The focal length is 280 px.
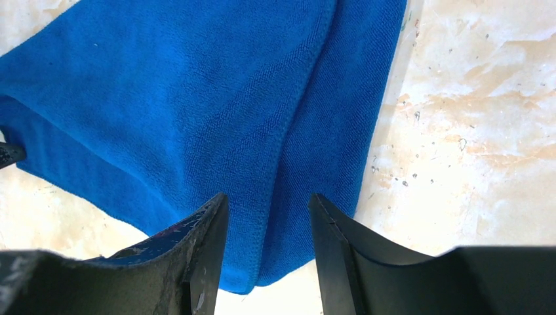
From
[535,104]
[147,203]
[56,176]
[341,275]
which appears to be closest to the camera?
[341,275]

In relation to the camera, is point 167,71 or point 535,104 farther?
point 167,71

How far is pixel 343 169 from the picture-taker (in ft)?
0.60

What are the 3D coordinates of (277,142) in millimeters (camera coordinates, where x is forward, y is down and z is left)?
(186, -11, 1)

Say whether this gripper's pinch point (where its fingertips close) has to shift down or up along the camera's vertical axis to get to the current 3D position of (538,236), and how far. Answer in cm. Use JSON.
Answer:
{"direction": "down", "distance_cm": 2.3}

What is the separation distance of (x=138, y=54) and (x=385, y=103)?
0.606 ft

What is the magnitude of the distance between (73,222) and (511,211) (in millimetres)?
360

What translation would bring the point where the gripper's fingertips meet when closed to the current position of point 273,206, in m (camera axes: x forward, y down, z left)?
(0.045, 0.012, -0.001)

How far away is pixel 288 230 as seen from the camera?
19.6 centimetres

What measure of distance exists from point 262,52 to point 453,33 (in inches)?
4.40

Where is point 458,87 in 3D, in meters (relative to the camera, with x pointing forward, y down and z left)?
(0.160, -0.041, -0.103)

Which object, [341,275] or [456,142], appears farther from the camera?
[456,142]

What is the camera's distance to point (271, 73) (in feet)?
0.60

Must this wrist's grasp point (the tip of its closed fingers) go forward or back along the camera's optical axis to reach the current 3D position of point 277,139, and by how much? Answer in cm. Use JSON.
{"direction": "forward", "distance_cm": 3.7}

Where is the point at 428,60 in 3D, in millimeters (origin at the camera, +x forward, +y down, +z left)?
(163, -57, -87)

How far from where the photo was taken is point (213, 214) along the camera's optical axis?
11.1cm

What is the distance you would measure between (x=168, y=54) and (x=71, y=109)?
102mm

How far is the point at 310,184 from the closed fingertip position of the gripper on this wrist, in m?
0.05

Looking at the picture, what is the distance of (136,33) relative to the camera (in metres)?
0.21

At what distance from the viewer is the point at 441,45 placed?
15.9cm

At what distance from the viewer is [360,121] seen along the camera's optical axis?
0.17 m

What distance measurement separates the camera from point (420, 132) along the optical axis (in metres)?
0.17

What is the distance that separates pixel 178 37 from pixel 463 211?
0.22m

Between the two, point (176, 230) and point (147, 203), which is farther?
point (147, 203)

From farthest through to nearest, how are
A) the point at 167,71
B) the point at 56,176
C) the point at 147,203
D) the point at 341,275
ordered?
the point at 56,176 → the point at 147,203 → the point at 167,71 → the point at 341,275

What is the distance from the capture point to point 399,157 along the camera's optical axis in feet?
0.58
